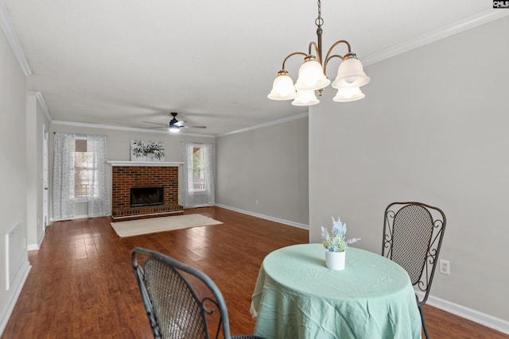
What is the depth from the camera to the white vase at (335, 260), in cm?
140.6
